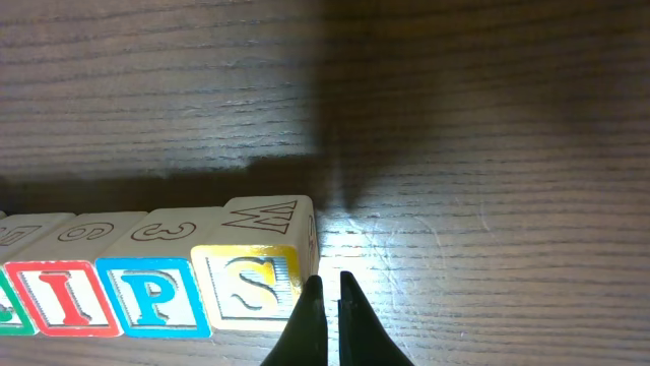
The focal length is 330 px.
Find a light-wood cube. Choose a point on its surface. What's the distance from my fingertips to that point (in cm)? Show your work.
Where the fingertips would meet: pixel (321, 302), depth ≈ 9.5 cm
Light-wood cube: pixel (51, 269), depth ≈ 9.6 cm
Forward = object depth − fingertip depth = 9.6 − 9.5 = 0.1 cm
Right of the fingertips ≈ -8.0 cm
Down from the fingertips ≈ -0.9 cm
Distance = √(forward² + right² + down²) = √(0.1² + (-8.0)² + (-0.9)²) = 8.1 cm
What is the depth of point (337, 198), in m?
0.111
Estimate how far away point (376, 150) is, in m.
0.103
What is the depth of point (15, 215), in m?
0.128
